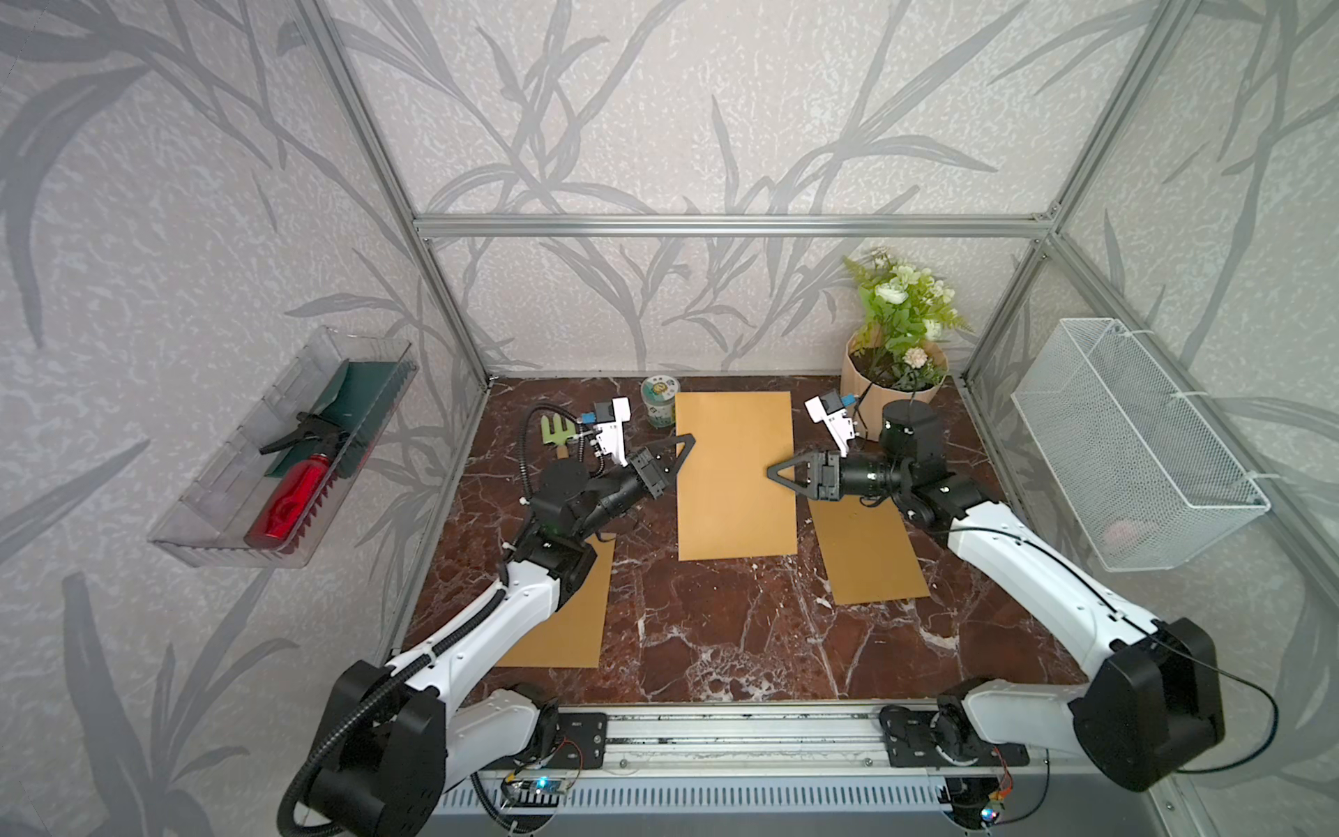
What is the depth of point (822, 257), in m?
1.04
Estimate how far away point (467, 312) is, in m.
1.12
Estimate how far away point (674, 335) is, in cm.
118.4
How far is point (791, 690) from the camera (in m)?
0.80
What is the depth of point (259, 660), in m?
0.66
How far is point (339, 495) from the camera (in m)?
0.64
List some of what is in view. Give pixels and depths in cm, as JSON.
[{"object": "green dustpan scoop", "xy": [357, 395], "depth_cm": 76.7}, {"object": "green artificial plant", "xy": [906, 314], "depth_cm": 92.6}, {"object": "aluminium front rail", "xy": [822, 739], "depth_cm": 76.4}, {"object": "small labelled tin can", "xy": [660, 392], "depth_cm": 108.6}, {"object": "aluminium frame back bar", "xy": [742, 224], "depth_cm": 97.0}]
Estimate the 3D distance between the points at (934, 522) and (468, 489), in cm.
86.3
